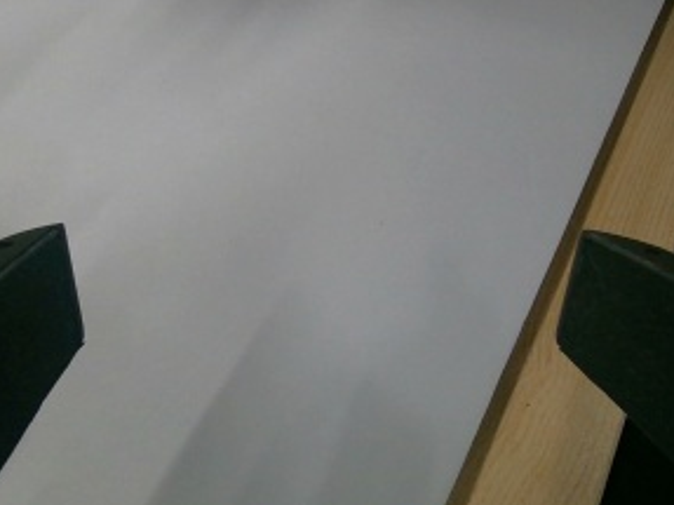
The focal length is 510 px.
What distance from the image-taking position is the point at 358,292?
0.503 feet

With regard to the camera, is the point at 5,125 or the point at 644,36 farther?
the point at 644,36

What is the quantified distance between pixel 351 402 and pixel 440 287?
44mm

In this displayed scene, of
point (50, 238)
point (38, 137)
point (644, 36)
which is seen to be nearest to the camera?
point (50, 238)

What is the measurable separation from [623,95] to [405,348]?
0.443ft

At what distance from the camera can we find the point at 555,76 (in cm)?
20.6

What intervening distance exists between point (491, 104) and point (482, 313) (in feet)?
0.29

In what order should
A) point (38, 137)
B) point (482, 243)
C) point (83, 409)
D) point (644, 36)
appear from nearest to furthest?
point (83, 409)
point (482, 243)
point (38, 137)
point (644, 36)

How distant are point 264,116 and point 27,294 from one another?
137 millimetres

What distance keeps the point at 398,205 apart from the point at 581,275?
8.2 centimetres

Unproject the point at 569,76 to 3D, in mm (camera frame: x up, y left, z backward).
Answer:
(68, -89, -206)

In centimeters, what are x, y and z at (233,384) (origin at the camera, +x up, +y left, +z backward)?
(-3.6, 2.8, -13.7)

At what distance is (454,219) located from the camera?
0.551 ft

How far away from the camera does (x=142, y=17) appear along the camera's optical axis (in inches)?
9.17

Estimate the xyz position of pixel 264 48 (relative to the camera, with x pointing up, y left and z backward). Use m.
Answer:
(0.088, 0.032, -0.219)

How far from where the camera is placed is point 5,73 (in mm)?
212

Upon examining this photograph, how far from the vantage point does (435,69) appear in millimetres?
209

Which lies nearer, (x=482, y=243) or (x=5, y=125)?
(x=482, y=243)

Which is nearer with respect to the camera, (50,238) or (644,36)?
(50,238)

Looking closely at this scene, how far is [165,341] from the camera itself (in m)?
0.14

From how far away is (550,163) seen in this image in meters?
0.18

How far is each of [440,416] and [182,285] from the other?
84 mm

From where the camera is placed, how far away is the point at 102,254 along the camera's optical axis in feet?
0.53
